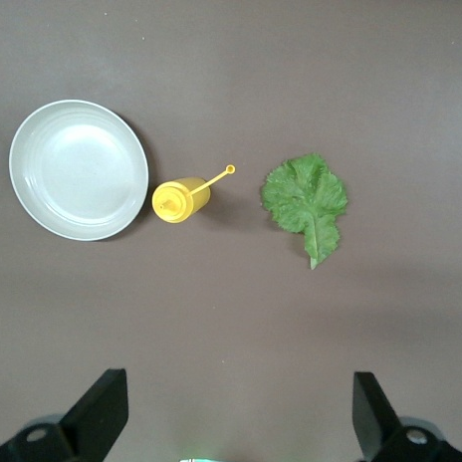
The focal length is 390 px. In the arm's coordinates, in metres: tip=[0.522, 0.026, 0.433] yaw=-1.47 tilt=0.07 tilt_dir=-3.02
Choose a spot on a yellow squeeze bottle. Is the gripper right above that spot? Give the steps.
Yellow squeeze bottle: at (177, 198)
Going straight down, the gripper lands at: (259, 226)
Error right in the image: about -0.088 m
Error up in the image: about 0.056 m
Image right, in the arm's axes = (cos(yaw), sin(yaw)) = (cos(-1.47), sin(-1.47)) = (0.101, -0.995)
Image up, in the arm's axes = (-sin(yaw), cos(yaw)) = (0.995, 0.101)
Move = error right * image right + error up * image up = -0.088 * (0.101, -0.995) + 0.056 * (0.995, 0.101) = (0.047, 0.093) m
Target = tip + move = (0.522, 0.026) + (0.047, 0.093) = (0.569, 0.119) m
Distance to move = sqrt(0.047^2 + 0.093^2) = 0.104 m
Lined up (within 0.02 m)? 0.104 >= 0.02, so no
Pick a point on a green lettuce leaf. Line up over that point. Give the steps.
Green lettuce leaf: at (303, 194)
Going straight down, the gripper lands at: (259, 226)
Error right in the image: about 0.065 m
Error up in the image: about 0.050 m
Image right, in the arm's axes = (cos(yaw), sin(yaw)) = (cos(-1.47), sin(-1.47)) = (0.101, -0.995)
Image up, in the arm's axes = (-sin(yaw), cos(yaw)) = (0.995, 0.101)
Move = error right * image right + error up * image up = 0.065 * (0.101, -0.995) + 0.050 * (0.995, 0.101) = (0.056, -0.060) m
Target = tip + move = (0.522, 0.026) + (0.056, -0.060) = (0.578, -0.034) m
Distance to move = sqrt(0.056^2 + (-0.060)^2) = 0.082 m
Lined up before the move (within 0.02 m)? 0.082 >= 0.02, so no
